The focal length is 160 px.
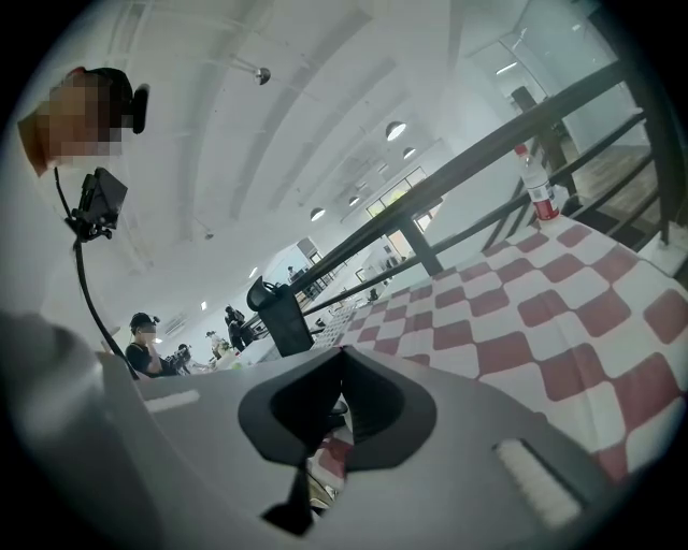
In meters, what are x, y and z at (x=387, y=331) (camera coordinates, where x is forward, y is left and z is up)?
(0.486, -0.137, -0.192)

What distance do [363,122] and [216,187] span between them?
4.147 metres

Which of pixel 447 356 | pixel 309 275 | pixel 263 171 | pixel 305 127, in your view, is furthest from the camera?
pixel 263 171

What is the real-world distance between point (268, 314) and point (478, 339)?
1182mm

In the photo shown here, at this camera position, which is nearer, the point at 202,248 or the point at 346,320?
the point at 346,320

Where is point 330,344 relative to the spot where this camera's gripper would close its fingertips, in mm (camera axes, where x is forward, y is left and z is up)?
(550, 50, -262)

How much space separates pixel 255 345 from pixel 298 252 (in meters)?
4.891

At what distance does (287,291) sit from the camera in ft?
3.046

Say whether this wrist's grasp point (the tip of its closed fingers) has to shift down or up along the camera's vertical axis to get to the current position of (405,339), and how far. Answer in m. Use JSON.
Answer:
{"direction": "down", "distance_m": 0.132}

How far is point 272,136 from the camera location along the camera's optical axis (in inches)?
108.09

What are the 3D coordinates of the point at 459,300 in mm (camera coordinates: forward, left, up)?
(371, -303, -78)

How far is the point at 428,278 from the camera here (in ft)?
1.879

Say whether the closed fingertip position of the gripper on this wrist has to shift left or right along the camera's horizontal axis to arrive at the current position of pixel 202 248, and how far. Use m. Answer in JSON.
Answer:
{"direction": "left", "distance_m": 3.898}

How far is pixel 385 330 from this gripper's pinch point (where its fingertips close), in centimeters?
44.1

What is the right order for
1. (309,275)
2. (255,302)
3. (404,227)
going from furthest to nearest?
(255,302), (309,275), (404,227)

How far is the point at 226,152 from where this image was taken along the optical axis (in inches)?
91.91

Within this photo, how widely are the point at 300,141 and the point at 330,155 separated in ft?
3.960

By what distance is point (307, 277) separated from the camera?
37.99 inches

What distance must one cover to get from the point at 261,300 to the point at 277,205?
4950 mm

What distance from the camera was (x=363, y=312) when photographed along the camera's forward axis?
2.355 feet

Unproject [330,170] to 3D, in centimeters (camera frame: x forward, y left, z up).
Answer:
(488.1, 44.3, 332.6)

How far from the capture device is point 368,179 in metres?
6.115

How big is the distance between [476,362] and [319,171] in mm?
5658

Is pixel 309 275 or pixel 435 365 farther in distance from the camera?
pixel 309 275

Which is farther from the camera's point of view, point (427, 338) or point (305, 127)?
point (305, 127)

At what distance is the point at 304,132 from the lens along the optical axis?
10.242 feet

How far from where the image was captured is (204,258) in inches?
149.68
